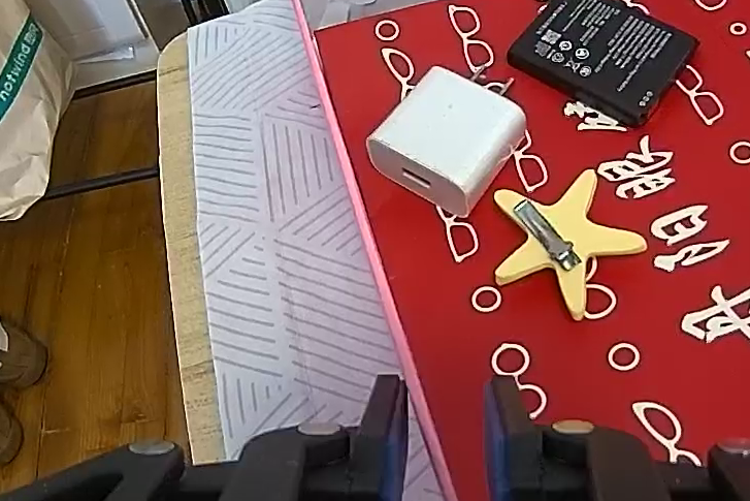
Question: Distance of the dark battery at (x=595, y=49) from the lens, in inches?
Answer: It's 11.7 in away.

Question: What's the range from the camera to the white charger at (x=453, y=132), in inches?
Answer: About 10.6 in from the camera.

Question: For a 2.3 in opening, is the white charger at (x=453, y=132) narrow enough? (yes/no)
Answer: Yes.

